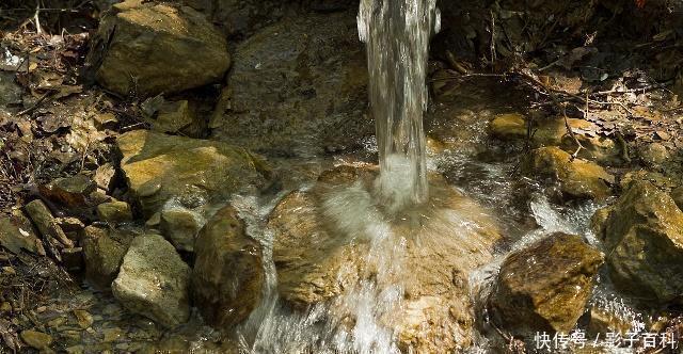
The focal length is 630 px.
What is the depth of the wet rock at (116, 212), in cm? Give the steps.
Endpoints: (96, 213), (132, 213)
Physical size ≈ 21.6 cm
Size in the image = 132 - 96 = 36 px
Depth = focal length × physical size / size in the image = 630 × 21.6 / 36 = 378.0 cm
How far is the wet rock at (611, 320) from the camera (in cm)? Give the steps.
Endpoints: (588, 322), (631, 325)
Physical size ≈ 20.8 cm
Size in the image = √((631 - 588)² + (325 - 322)²) = 43 px
Depth = focal length × physical size / size in the image = 630 × 20.8 / 43 = 304.7 cm
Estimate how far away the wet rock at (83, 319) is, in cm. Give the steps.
Endpoints: (78, 309), (87, 329)
Physical size ≈ 11.5 cm
Size in the image = √((87 - 78)² + (329 - 309)²) = 22 px
Depth = focal length × physical size / size in the image = 630 × 11.5 / 22 = 329.3 cm
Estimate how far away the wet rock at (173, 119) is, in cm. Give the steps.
Endpoints: (152, 120), (200, 120)
Physical size ≈ 35.7 cm
Size in the image = 200 - 152 = 48 px
Depth = focal length × physical size / size in the image = 630 × 35.7 / 48 = 468.6 cm
